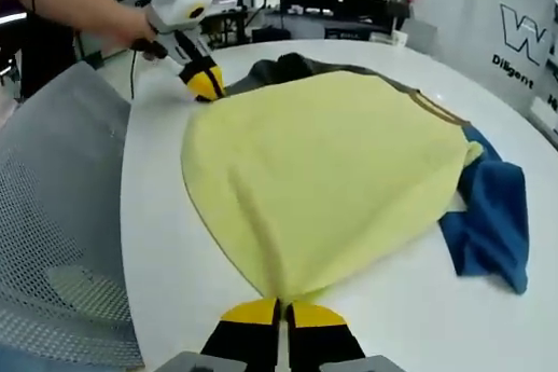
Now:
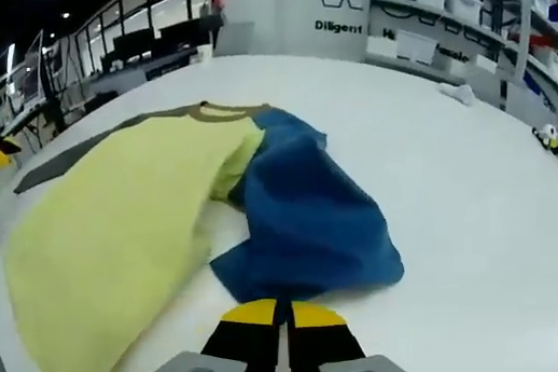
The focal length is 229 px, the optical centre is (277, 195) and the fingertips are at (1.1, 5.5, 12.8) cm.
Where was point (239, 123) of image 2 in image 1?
[454, 126]
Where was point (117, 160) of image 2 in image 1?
[337, 99]
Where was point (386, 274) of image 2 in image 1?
[519, 287]
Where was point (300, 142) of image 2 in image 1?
[513, 169]
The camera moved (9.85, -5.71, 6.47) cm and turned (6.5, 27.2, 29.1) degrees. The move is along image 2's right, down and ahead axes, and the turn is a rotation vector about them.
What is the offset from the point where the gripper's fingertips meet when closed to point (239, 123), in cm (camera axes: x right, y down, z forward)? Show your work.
In image 1: (454, 126)
Lens distortion: too large to triangulate
Depth by eye ~ 30.4 cm
Right of the camera ~ -5.3 cm
Down from the camera ~ -10.0 cm
From the fingertips = (right, down, depth) - fingertips = (-5.3, -10.0, 30.4) - (1.1, 5.5, 12.8) = (-6.4, -15.5, 17.6) cm
Between the fingers? no
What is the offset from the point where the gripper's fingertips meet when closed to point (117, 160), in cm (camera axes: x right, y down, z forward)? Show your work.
In image 1: (337, 99)
Lens distortion: too large to triangulate
Depth by eye ~ 24.3 cm
Right of the camera ~ -20.8 cm
Down from the camera ~ -4.6 cm
From the fingertips = (right, down, depth) - fingertips = (-20.8, -4.6, 24.3) - (1.1, 5.5, 12.8) = (-21.9, -10.1, 11.5) cm
Between the fingers? no
